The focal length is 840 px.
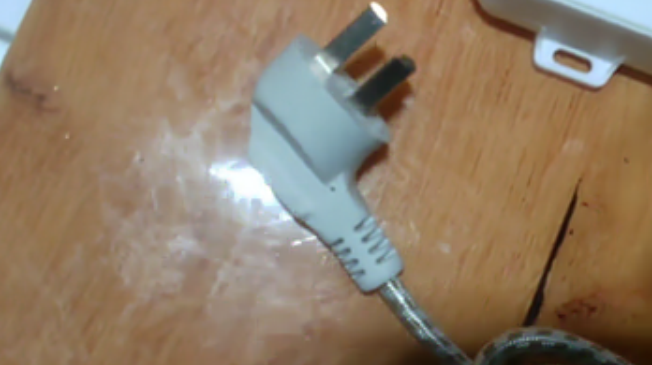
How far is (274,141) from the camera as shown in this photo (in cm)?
22.6

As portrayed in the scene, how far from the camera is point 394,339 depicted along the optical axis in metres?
0.243

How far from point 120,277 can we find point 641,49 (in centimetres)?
15.9

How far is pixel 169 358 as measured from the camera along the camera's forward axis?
0.794 feet

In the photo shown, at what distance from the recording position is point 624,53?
23.8 cm

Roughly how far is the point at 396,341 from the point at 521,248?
0.046 metres

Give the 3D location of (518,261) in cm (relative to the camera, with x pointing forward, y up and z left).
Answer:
(24.6, -2.3, -5.7)

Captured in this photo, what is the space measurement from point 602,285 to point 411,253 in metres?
0.058

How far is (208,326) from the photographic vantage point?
24.3cm

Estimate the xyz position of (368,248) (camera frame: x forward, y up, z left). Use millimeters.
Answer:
(229, -18, -11)

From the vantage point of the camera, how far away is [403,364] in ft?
0.795

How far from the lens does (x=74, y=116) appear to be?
0.250m

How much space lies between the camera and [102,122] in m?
0.250

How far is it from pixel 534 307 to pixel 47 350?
139mm

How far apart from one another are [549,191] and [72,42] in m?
0.145

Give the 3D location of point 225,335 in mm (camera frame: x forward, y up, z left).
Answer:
(243, -44, 29)

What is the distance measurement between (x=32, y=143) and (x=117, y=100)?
0.086ft

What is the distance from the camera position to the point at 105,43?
0.828 feet
